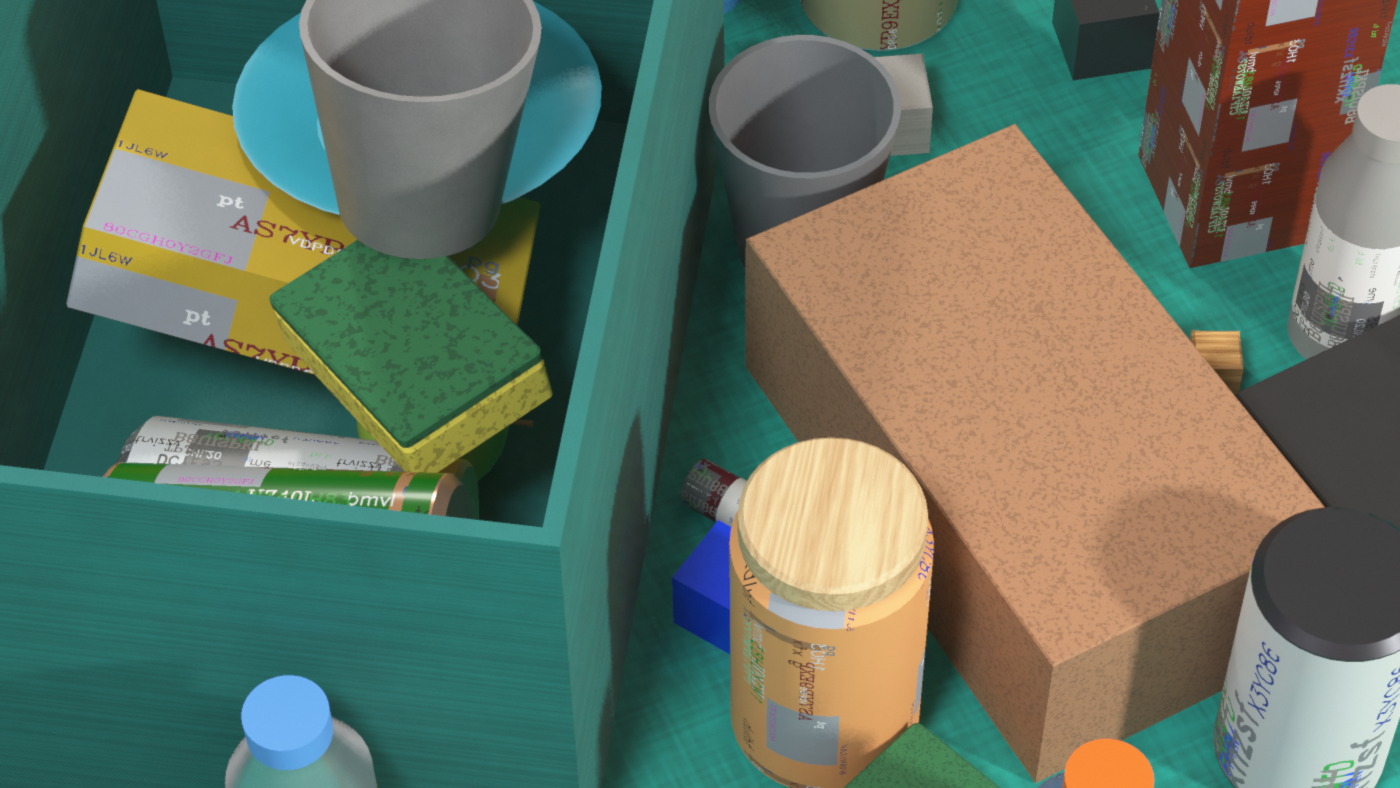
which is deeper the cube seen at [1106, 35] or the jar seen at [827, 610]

cube

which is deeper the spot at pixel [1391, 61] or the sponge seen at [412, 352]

spot at pixel [1391, 61]

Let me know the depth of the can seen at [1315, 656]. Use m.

1.12

